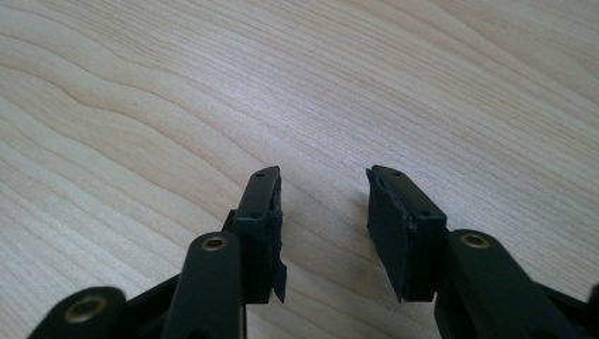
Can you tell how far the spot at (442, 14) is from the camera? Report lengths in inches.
Depth: 5.6 inches.
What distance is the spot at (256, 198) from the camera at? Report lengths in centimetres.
7.8 centimetres or so.
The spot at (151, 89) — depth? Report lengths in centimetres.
Roughly 13.5 centimetres from the viewpoint.
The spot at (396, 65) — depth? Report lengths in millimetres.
Its depth is about 135 millimetres.
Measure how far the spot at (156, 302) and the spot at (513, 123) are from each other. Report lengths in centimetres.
roughly 14.0 centimetres
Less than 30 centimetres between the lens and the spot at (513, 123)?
yes
